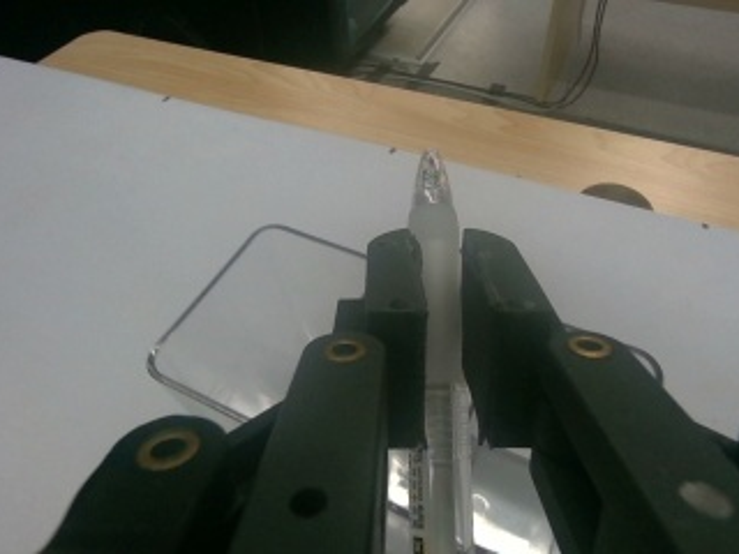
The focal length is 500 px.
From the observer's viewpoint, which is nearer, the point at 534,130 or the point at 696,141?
the point at 534,130

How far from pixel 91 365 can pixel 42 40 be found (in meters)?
1.080

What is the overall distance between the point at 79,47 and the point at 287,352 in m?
0.455

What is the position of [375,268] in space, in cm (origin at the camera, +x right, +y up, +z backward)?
(0.1, 0.2, -9.3)

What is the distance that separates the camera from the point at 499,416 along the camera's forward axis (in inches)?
3.18

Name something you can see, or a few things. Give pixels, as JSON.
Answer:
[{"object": "pen", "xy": [433, 197]}]

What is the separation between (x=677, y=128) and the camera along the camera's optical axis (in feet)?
4.721

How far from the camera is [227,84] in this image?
463 mm

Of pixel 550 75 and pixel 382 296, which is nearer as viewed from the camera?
pixel 382 296

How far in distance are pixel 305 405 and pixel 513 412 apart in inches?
1.42

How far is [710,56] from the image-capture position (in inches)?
65.92

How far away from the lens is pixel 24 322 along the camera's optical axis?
0.939 ft

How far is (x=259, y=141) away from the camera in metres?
0.370

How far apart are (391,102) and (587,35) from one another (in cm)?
146.6

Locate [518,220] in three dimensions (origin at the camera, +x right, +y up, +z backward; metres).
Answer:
(0.091, 0.035, -0.301)

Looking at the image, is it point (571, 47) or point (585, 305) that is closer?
point (585, 305)

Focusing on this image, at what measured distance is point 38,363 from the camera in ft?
0.882

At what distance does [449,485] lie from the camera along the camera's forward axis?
9.1cm
